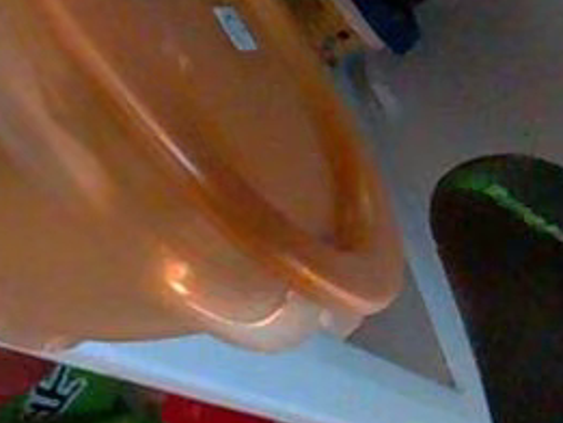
Report the depth value at point (212, 143). (Unit: centimetres) Round it. Tell me briefly.
The depth is 12 cm.
Please report the distance between the lens and point (331, 288). (Unit: centimetres) Round it. Tell me briefly.
Around 13 cm.
Need depth of point (298, 190) from the camera. (Unit: centimetres) Round it. Tell me briefly.
It's 17 cm away.
Looking at this photo, what's the depth of point (393, 240) in centimetres? Round it. Tell me briefly.
18 cm, roughly.
What's the z-distance of point (456, 216) from the camera in centimetres? Round it. Tell me briefly.
The depth is 10 cm.
how far away is point (227, 307) from the camera in this shot
(Unit: centimetres) Round it. Tell me briefly.
Estimated at 13 cm.
